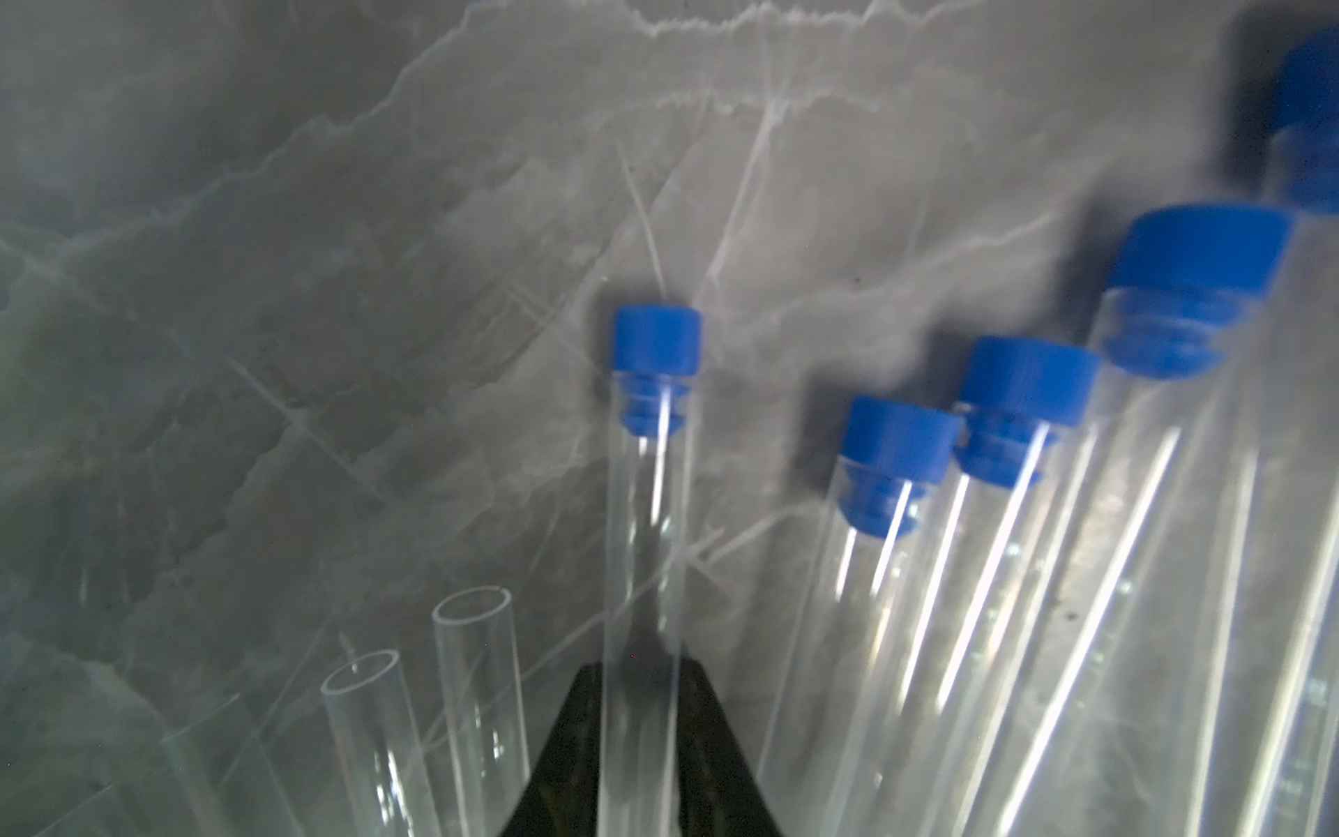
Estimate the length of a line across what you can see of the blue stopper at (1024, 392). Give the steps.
Physical size ≈ 2.1 cm
Opposite edges: (994, 484), (1042, 341)
Size in pixels = sqrt((1042 - 994)^2 + (484 - 341)^2) = 151 px
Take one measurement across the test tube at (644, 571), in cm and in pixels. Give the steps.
Physical size ≈ 1.6 cm
Opposite edges: (605, 570), (683, 573)
Size in pixels = sqrt((683 - 605)^2 + (573 - 570)^2) = 78 px
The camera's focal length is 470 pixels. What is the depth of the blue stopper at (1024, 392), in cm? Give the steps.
Distance from the camera = focal length * physical size / size in pixels = 470 * 2.1 / 151 = 6.5 cm
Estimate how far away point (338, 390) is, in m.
0.102
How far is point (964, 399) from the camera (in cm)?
7.3
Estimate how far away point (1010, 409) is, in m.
0.068
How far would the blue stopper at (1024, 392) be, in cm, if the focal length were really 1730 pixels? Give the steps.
Distance from the camera = focal length * physical size / size in pixels = 1730 * 2.1 / 151 = 24.1 cm
